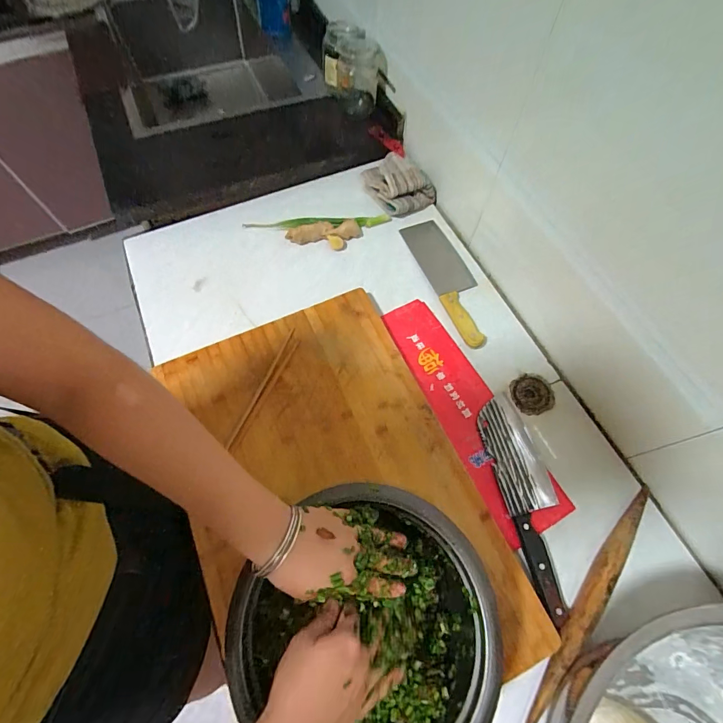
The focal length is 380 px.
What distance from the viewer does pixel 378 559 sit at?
368mm

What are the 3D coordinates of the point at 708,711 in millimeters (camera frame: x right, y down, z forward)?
(407, 410, 450)

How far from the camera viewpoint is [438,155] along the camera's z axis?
0.813 metres

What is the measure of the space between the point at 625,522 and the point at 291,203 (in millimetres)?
797

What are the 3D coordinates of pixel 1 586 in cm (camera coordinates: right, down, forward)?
(-24.8, 15.5, 26.5)

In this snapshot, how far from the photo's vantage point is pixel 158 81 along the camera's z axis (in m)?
1.206

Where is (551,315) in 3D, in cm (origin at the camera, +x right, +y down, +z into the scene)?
(32.4, -7.8, 65.4)

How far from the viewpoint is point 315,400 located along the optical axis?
0.589 meters

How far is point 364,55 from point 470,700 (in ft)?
3.338

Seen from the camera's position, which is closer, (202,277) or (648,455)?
(648,455)

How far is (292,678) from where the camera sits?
0.302 metres

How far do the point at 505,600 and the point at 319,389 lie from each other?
372 mm

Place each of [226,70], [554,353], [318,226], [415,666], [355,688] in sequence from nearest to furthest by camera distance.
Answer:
[355,688]
[415,666]
[554,353]
[318,226]
[226,70]

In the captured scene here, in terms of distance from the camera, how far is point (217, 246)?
0.754 metres

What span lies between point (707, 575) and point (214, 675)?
756 millimetres

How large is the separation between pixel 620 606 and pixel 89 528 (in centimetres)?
61.9

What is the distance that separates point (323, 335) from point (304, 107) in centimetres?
64.9

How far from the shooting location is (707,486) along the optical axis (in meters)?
0.521

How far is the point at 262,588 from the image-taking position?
15.49 inches

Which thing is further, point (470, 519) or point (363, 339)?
point (363, 339)

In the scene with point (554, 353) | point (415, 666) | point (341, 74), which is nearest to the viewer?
point (415, 666)

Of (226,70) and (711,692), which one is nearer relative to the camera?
(711,692)

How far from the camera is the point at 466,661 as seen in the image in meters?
0.410
